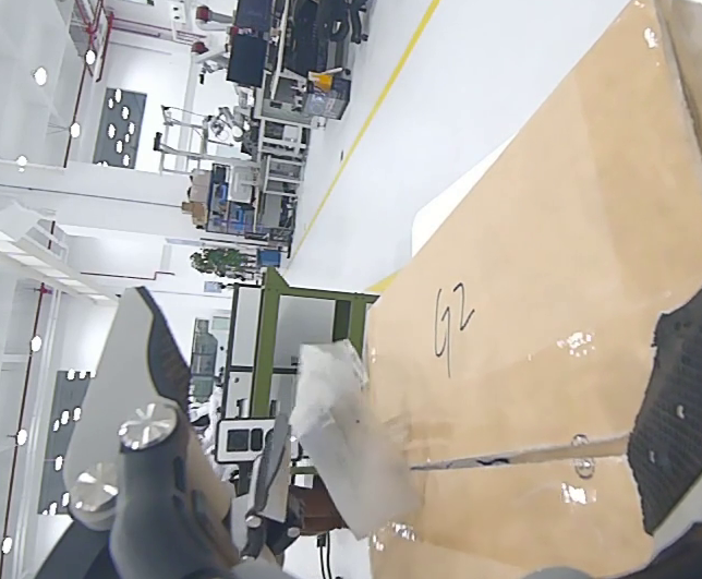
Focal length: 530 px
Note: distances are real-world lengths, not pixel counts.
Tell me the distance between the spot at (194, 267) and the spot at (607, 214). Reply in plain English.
249.3 in or so.
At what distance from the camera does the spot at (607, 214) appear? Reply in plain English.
5.9 in from the camera.
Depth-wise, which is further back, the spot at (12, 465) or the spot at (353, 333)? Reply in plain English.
Farther: the spot at (12, 465)
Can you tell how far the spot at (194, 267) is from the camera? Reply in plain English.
I'd estimate 244.1 in.
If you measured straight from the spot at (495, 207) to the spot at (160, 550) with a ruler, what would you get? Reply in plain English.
approx 7.3 in
